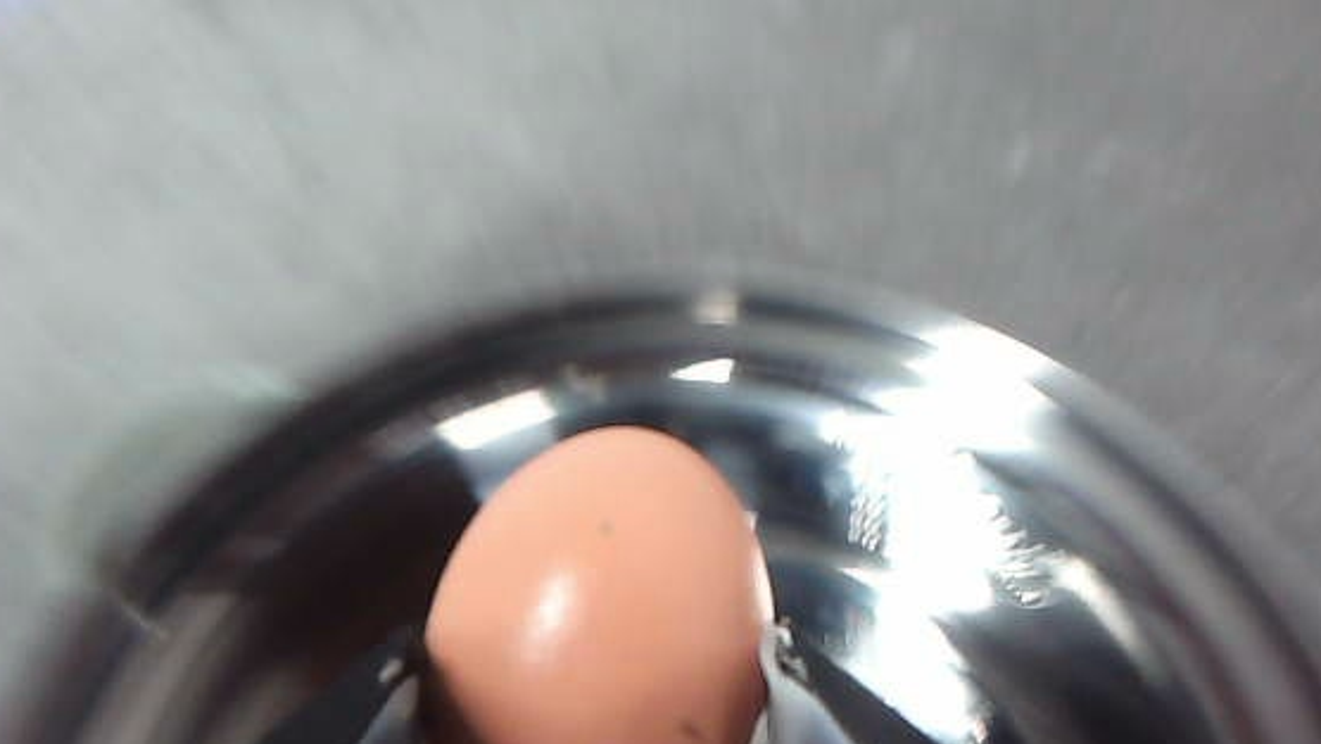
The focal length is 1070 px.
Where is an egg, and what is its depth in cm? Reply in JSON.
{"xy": [599, 650], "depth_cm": 11.3}
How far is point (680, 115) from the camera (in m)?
0.463
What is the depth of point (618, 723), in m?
0.112
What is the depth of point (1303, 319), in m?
0.360
